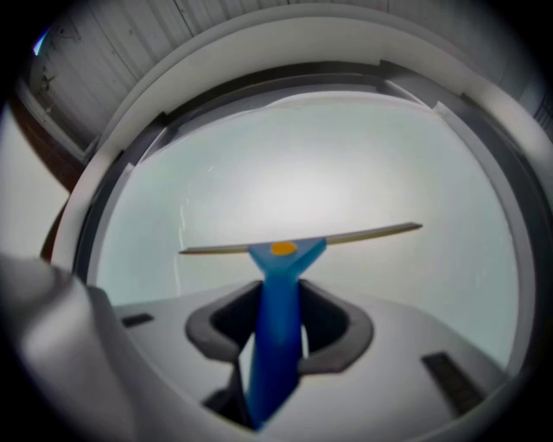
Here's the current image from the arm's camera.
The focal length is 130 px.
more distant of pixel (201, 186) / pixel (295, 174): Pixel (201, 186)
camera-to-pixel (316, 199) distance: 18.1 centimetres
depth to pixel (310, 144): 23.1 centimetres
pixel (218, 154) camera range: 28.6 centimetres
